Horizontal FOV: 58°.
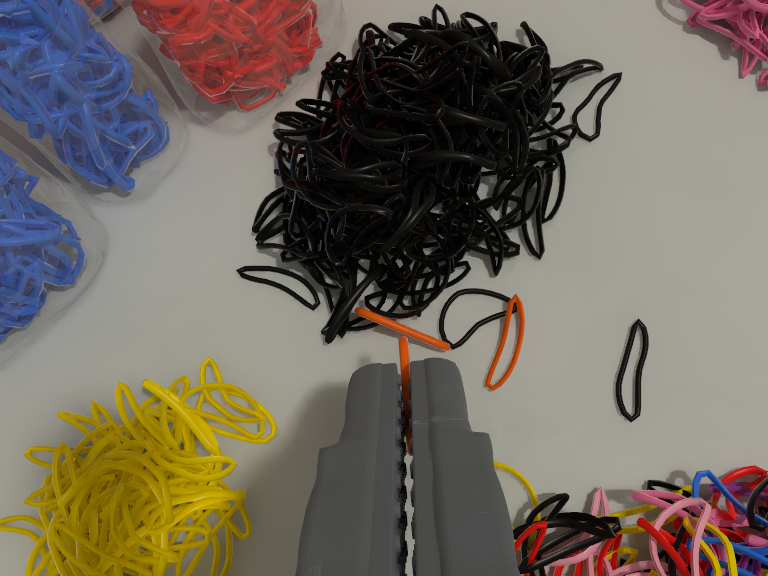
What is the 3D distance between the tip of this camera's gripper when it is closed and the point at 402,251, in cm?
5.0

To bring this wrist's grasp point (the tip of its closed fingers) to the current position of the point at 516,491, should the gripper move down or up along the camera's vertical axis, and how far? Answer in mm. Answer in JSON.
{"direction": "down", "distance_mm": 30}

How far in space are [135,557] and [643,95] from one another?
0.20 metres

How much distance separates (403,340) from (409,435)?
2.3 centimetres

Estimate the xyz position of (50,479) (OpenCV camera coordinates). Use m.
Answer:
(-0.094, 0.054, 0.196)

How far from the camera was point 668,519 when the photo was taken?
179 mm

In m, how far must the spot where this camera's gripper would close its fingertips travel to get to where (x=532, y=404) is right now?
0.05

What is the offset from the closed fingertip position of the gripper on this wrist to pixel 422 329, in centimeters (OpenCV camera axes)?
(0.6, -1.3, 3.9)

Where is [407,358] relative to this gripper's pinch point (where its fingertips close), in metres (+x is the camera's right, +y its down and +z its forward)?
(0.000, -0.008, 0.002)

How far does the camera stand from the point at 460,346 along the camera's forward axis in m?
0.20

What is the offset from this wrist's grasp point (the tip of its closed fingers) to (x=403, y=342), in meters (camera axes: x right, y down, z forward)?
(-0.001, -0.012, 0.004)

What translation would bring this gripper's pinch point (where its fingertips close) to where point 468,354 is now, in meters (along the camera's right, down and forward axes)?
(0.019, -0.006, 0.036)

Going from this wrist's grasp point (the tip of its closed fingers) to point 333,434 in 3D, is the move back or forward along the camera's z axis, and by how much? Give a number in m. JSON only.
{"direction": "forward", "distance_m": 0.032}

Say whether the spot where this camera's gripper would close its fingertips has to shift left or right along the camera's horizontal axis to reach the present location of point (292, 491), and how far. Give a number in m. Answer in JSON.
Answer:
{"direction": "left", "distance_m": 0.031}

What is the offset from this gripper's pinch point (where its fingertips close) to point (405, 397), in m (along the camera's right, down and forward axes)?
(0.000, 0.001, -0.003)

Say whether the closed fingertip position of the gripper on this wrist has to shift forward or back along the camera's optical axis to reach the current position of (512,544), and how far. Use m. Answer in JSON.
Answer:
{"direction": "back", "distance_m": 0.070}

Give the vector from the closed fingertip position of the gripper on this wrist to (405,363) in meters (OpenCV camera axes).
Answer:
(0.000, -0.007, 0.001)

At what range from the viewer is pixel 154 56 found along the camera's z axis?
9.74 inches

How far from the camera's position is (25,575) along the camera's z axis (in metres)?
0.19
